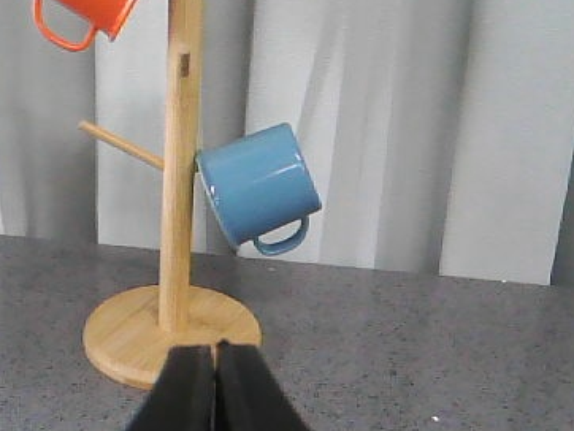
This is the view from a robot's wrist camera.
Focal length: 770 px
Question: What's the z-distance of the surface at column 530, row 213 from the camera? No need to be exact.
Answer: The depth is 683 mm.

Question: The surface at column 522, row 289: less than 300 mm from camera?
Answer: no

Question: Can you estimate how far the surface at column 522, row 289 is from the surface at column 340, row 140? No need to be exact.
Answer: About 208 mm.

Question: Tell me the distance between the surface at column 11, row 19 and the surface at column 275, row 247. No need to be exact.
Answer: roughly 316 mm

